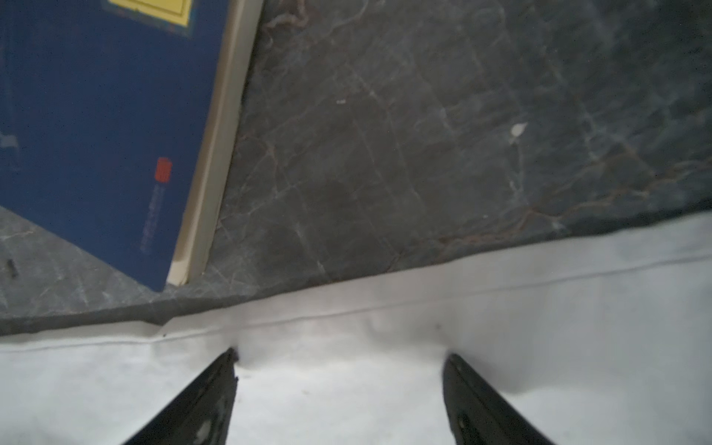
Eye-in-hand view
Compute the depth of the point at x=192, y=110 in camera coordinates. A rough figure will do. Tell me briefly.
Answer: Approximately 76 mm.
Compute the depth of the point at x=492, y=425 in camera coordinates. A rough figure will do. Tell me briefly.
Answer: Approximately 66 mm.
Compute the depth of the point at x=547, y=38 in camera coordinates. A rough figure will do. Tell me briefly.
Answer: Approximately 76 mm.
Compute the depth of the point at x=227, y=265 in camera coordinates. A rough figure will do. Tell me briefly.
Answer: Approximately 102 mm.
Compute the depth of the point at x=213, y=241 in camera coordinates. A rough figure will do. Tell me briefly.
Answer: Approximately 102 mm.
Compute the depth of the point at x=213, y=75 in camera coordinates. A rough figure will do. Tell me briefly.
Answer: Approximately 75 mm.
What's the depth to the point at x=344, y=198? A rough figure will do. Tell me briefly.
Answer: Approximately 92 mm.
